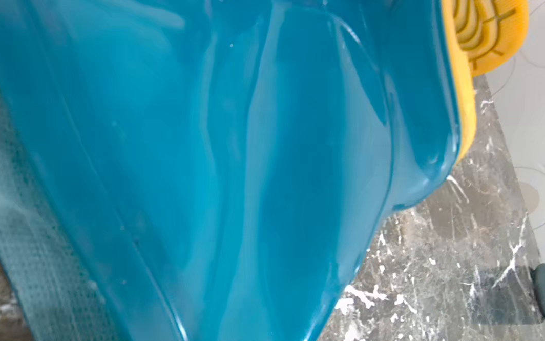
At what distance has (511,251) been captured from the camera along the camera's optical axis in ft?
1.651

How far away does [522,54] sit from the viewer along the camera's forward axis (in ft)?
2.358

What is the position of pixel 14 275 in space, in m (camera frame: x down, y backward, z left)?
(0.027, -0.081, 0.073)

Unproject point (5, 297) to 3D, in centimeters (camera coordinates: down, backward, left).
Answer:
(3.3, -8.0, 7.5)

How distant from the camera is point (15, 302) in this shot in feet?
0.266

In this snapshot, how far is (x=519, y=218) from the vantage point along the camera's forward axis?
1.897ft

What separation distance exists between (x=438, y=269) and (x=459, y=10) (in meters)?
0.198

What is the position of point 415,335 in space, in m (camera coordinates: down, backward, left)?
(0.109, -0.257, -0.096)

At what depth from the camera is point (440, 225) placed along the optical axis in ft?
1.141

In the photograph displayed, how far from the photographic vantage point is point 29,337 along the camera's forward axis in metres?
0.081

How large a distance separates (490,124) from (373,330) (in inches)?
19.00

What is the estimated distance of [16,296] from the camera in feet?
0.267

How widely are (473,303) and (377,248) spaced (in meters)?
0.167

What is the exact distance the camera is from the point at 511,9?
0.338 m

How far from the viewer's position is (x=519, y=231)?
0.556m
